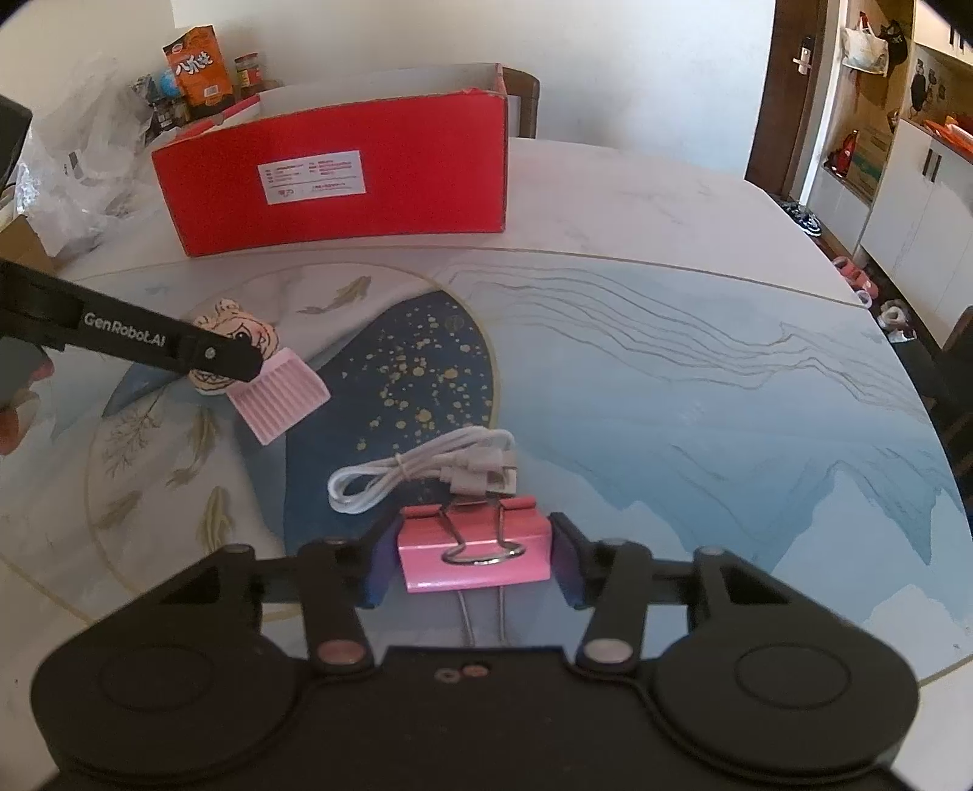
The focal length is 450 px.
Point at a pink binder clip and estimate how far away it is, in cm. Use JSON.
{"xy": [464, 545], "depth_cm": 12.9}
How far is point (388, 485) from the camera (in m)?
0.168
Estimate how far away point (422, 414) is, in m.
0.209
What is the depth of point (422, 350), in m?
0.237
